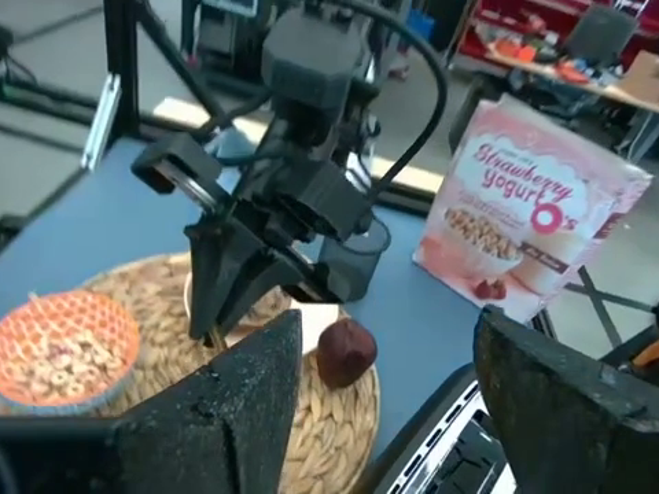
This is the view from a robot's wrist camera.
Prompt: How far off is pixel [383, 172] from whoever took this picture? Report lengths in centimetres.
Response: Its depth is about 87.5 centimetres.

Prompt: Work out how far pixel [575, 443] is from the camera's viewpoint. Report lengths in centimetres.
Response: It's roughly 6.5 centimetres from the lens.

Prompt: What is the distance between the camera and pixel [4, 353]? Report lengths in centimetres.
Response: It's 39.4 centimetres away.

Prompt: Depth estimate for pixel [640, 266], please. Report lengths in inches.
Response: It's roughly 98.4 inches from the lens.

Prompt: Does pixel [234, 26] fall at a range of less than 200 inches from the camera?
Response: Yep

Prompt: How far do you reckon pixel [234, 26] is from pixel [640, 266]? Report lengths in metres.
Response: Somewhere around 2.730 metres.

